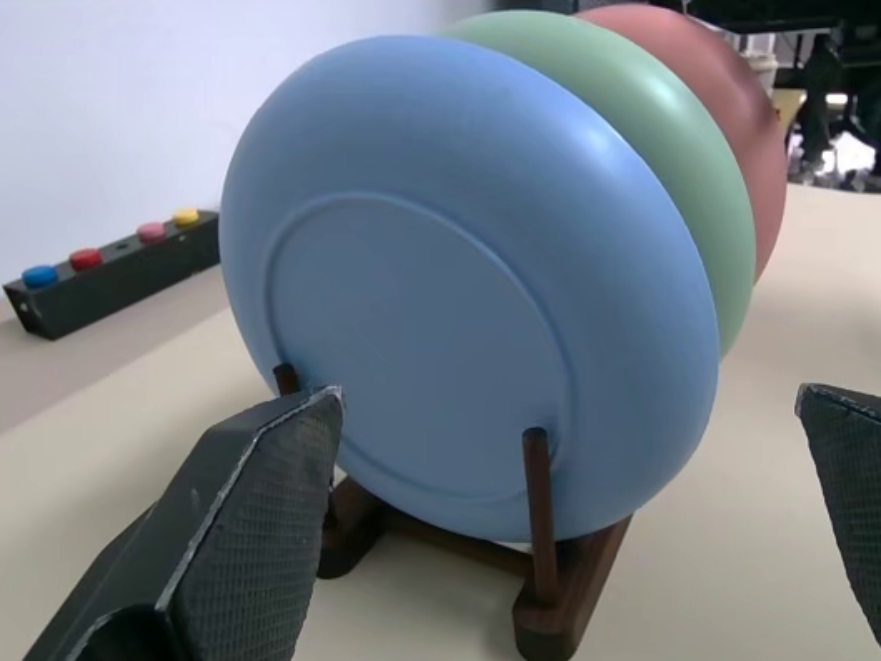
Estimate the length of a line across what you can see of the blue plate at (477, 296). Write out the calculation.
True size ~ 17.2 cm
Endpoints: (286, 80), (652, 495)
Size in pixels = sqrt((652 - 286)**2 + (495 - 80)**2) = 553 px
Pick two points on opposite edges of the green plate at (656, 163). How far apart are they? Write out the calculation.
True size ~ 12.7 cm
Endpoints: (521, 10), (753, 272)
Size in pixels = sqrt((753 - 521)**2 + (272 - 10)**2) = 350 px
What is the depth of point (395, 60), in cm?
17.7
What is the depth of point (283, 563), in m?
0.077
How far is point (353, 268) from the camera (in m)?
0.202
